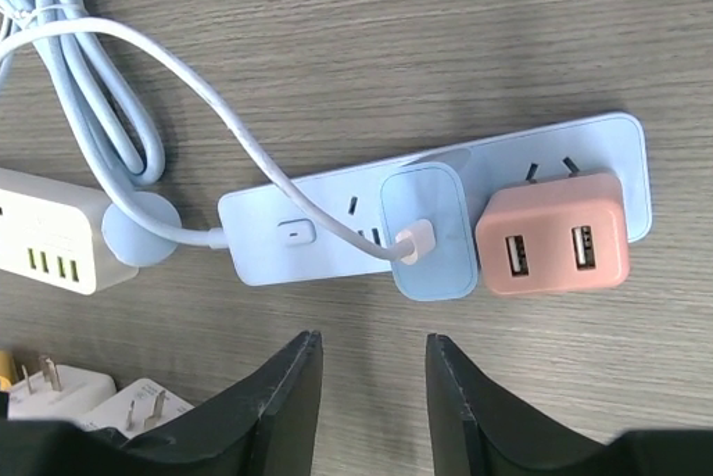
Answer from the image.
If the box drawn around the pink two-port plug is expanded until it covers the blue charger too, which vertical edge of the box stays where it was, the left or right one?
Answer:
Right
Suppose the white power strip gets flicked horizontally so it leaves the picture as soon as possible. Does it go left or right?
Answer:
Left
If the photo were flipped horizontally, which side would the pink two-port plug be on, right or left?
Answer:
Left
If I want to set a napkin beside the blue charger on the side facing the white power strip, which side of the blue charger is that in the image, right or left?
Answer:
Left
